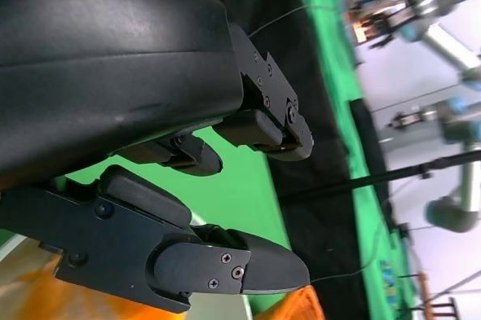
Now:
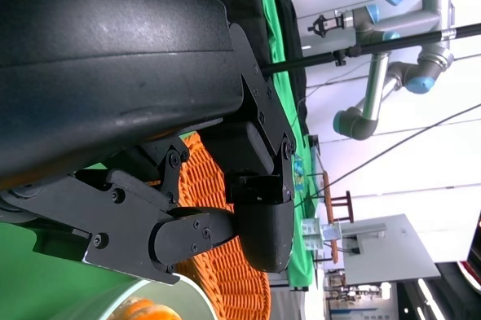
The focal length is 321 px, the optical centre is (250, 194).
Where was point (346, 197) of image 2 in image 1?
[452, 304]
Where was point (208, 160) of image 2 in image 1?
[288, 318]
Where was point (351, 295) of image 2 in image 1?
out of view
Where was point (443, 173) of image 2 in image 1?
out of view
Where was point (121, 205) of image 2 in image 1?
on the gripper
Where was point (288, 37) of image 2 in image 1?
[366, 141]
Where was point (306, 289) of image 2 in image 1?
out of view
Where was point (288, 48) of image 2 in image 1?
[367, 151]
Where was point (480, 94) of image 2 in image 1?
out of view
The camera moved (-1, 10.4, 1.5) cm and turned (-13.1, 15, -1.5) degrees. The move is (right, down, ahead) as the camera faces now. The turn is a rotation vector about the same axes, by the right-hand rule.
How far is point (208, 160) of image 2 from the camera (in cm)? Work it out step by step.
Same point in image 1: (288, 318)
Lens distortion: small
With the camera's turn undone = (288, 318) rotated by (13.1, -15, 1.5) degrees = (201, 239)
Shift in y = 239 - 160 = 79 px
Pixels from centre = 239 - 194 = 45 px
Depth = (focal length * move down - pixels from centre * move ahead) / shift = (321 * 10.4 - 45 * 1.5) / 79 = (3338.4 - 67.5) / 79 = 3270.9 / 79 = 41.4 cm
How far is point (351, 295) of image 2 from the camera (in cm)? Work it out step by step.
Same point in image 1: out of view, so can't triangulate
Depth ~ 470.6 cm
